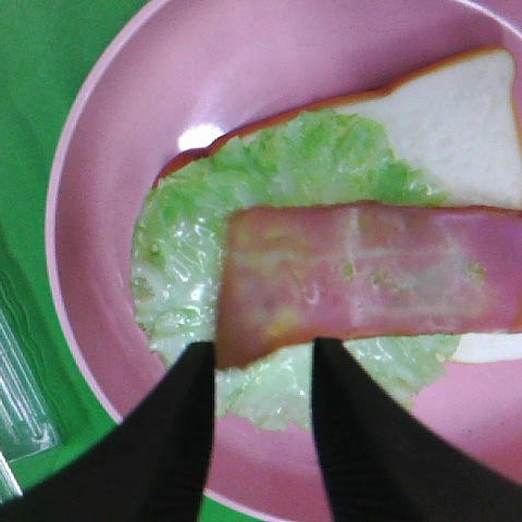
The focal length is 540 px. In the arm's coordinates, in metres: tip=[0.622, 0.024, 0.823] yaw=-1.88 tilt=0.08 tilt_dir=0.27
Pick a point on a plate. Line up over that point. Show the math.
Plate: at (193, 71)
Going straight down, the gripper lands at: (263, 296)
Offset right in the picture: about -0.026 m
Offset up in the picture: about 0.065 m
Picture right, in the arm's axes = (cos(yaw), sin(yaw)) = (cos(-1.88), sin(-1.88)) = (-0.304, -0.953)
Picture up, in the arm's axes = (-sin(yaw), cos(yaw)) = (0.953, -0.304)
Move = offset right * picture right + offset up * picture up = -0.026 * (-0.304, -0.953) + 0.065 * (0.953, -0.304) = (0.070, 0.005) m
Target = tip + move = (0.622, 0.024) + (0.070, 0.005) = (0.692, 0.029) m
Distance to move = sqrt(0.070^2 + 0.005^2) = 0.070 m
Already lined up (within 0.02 m)? 0.070 >= 0.02, so no
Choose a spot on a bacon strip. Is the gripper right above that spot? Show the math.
Bacon strip: at (352, 271)
Going straight down, the gripper lands at: (263, 296)
Offset right in the picture: about 0.027 m
Offset up in the picture: about 0.007 m
Picture right, in the arm's axes = (cos(yaw), sin(yaw)) = (cos(-1.88), sin(-1.88)) = (-0.304, -0.953)
Picture up, in the arm's axes = (-sin(yaw), cos(yaw)) = (0.953, -0.304)
Move = offset right * picture right + offset up * picture up = 0.027 * (-0.304, -0.953) + 0.007 * (0.953, -0.304) = (-0.002, -0.028) m
Target = tip + move = (0.622, 0.024) + (-0.002, -0.028) = (0.620, -0.004) m
Distance to move = sqrt((-0.002)^2 + (-0.028)^2) = 0.028 m
Lined up (within 0.02 m)? 0.028 >= 0.02, so no
